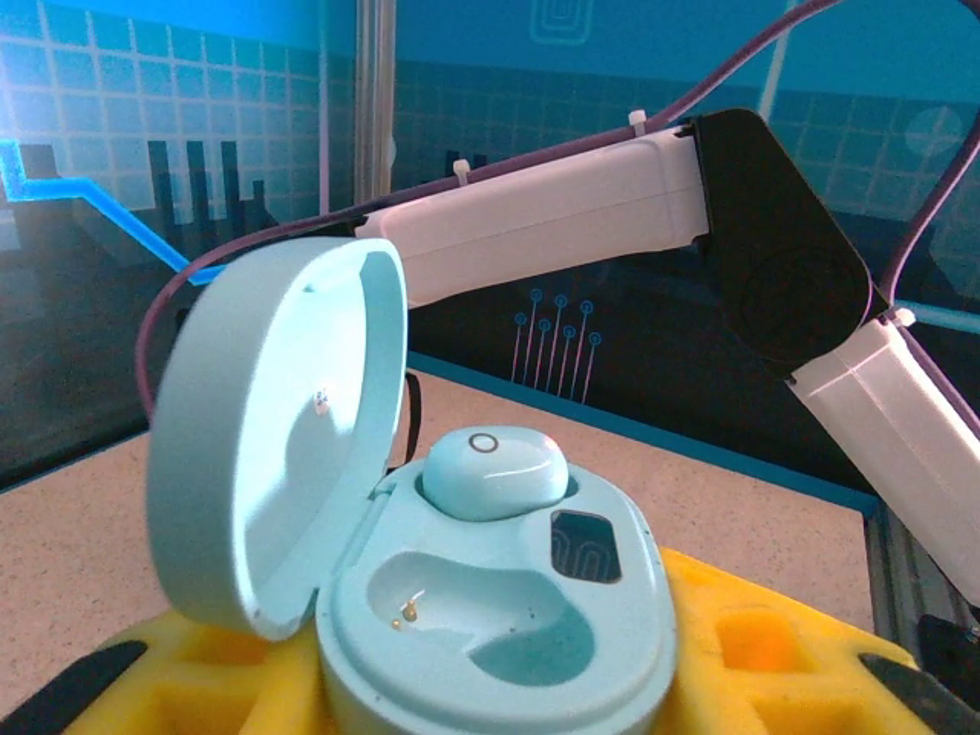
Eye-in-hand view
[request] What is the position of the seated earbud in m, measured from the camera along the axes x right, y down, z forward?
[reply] (-0.001, 0.014, 0.080)
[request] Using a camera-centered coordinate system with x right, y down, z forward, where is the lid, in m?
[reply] (-0.023, 0.004, 0.066)
